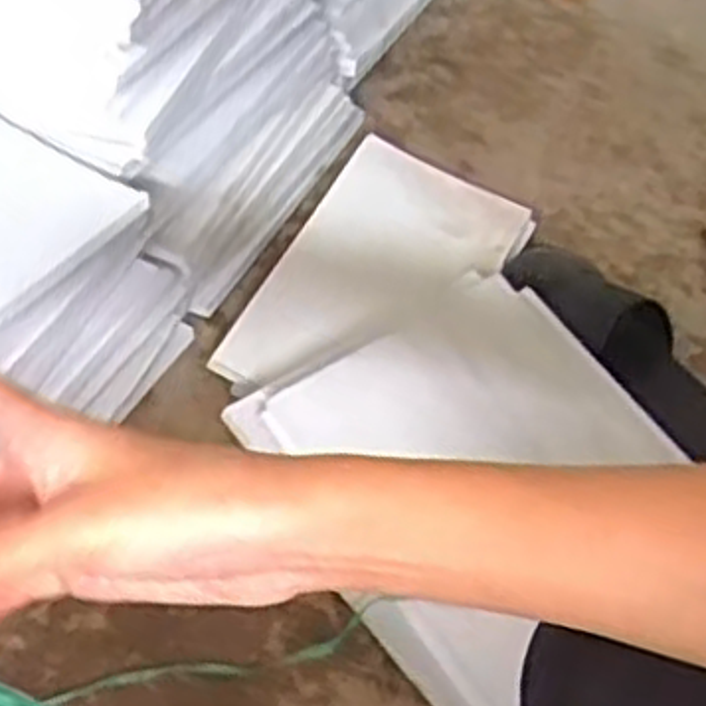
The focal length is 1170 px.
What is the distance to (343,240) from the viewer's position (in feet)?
3.209

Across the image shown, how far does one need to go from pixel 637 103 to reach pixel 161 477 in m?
0.896

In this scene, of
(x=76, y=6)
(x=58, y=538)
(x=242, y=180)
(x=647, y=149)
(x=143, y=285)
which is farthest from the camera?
(x=647, y=149)

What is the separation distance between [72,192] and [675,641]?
0.570 metres

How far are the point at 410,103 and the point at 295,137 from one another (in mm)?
144

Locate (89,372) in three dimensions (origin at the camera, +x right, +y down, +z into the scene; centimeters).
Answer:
(-19.2, 1.5, 86.5)

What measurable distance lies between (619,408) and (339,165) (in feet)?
1.226

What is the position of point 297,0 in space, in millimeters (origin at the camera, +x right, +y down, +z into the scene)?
(-45, -288, 1000)

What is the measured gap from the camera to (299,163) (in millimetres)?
1025

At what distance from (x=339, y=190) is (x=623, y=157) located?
11.03 inches

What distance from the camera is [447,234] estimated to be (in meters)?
0.969

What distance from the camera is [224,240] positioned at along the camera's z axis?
95.2 cm

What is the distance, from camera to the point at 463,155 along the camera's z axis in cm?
106.0

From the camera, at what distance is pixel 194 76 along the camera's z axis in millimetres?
894

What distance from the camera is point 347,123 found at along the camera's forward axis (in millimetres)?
1058

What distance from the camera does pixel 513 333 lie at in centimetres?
84.7

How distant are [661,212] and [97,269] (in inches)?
19.67

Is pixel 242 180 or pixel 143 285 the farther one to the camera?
pixel 242 180

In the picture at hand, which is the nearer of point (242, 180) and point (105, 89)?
point (105, 89)

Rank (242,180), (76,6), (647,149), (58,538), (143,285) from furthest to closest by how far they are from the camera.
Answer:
(647,149)
(242,180)
(143,285)
(76,6)
(58,538)

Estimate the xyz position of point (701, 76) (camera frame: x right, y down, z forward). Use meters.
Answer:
(0.341, -0.269, 1.172)

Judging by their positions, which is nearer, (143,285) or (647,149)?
(143,285)

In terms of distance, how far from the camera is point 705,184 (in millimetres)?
1048
